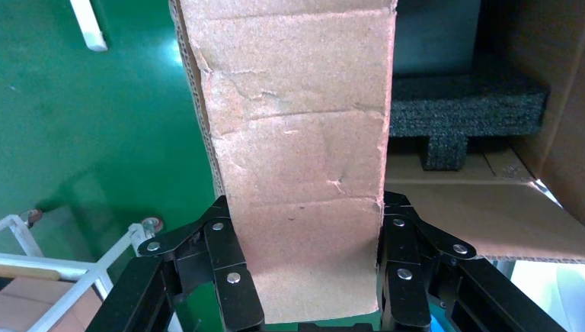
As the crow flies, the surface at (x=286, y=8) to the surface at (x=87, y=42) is 122.2 cm.
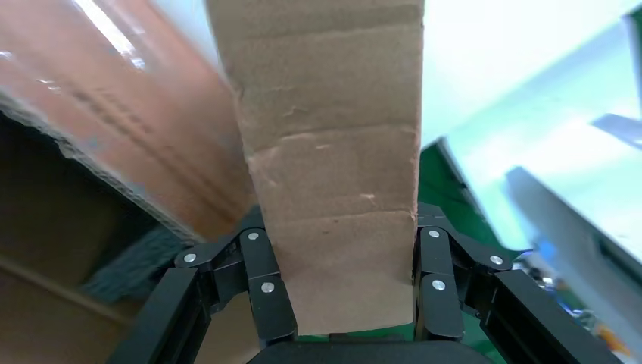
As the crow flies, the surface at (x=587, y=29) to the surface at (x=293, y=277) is 39.3 cm.
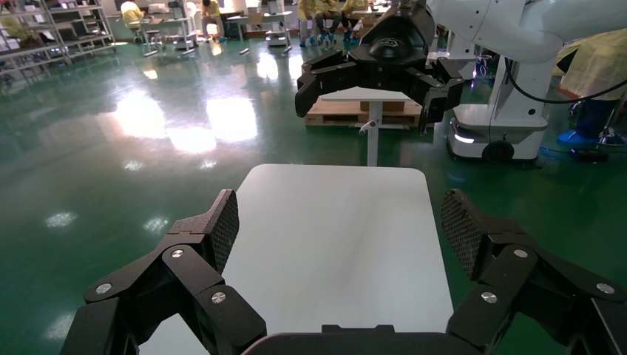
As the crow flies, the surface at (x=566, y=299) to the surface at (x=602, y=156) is 240.1 cm.
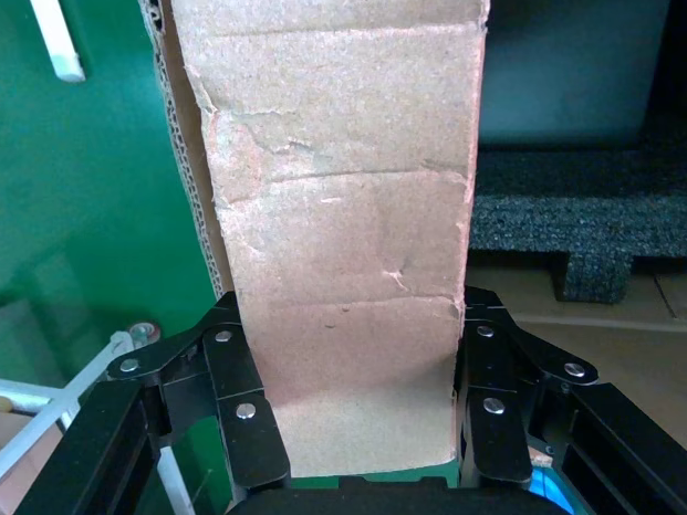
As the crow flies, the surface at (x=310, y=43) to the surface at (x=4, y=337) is 201.1 cm.
